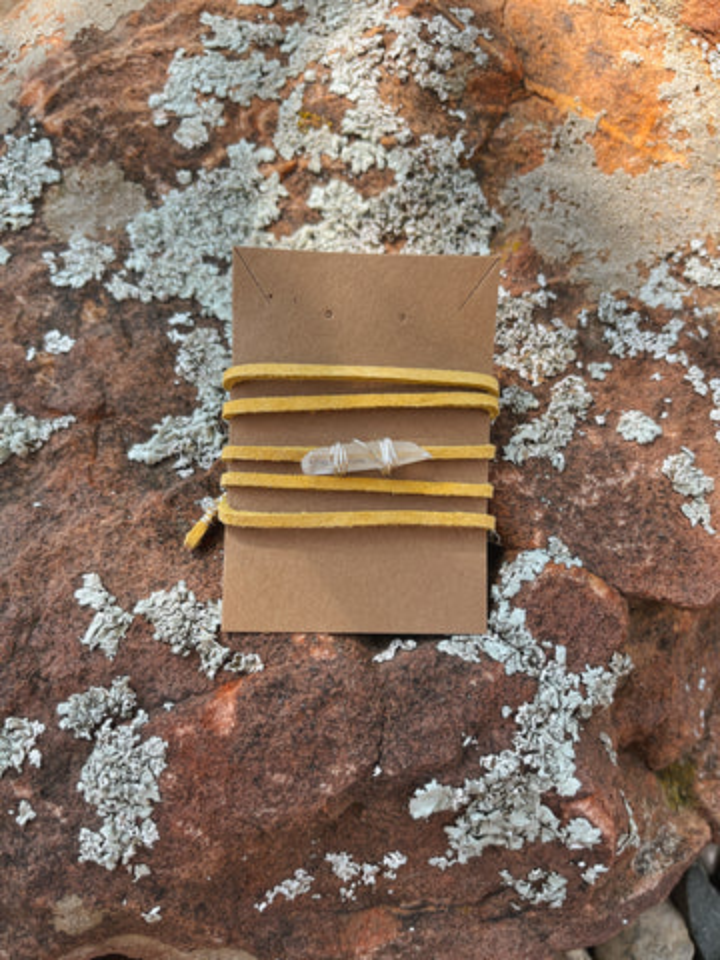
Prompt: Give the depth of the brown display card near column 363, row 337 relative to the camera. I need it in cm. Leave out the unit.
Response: 27.4

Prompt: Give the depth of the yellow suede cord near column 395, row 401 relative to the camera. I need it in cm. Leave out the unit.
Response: 27.1

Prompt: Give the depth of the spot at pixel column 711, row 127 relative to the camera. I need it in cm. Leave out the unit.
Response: 31.0

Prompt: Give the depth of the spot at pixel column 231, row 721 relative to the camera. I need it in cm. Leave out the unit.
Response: 25.8

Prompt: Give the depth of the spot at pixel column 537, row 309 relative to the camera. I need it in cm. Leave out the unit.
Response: 30.0

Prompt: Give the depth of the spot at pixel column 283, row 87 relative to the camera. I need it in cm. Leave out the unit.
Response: 31.5

